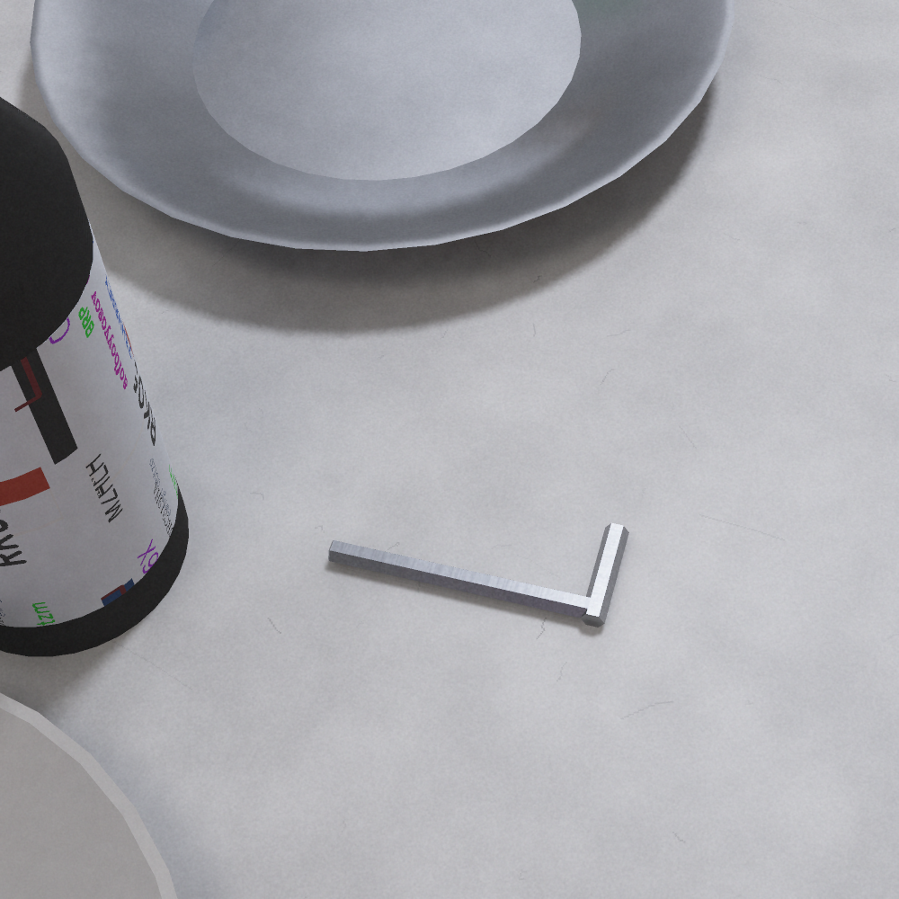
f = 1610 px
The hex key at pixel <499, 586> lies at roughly 39.0 centimetres from the camera.
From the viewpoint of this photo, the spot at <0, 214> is 29.5 centimetres away.
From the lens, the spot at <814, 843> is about 35.4 centimetres away.
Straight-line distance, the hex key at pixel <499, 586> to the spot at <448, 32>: 20.5 centimetres.
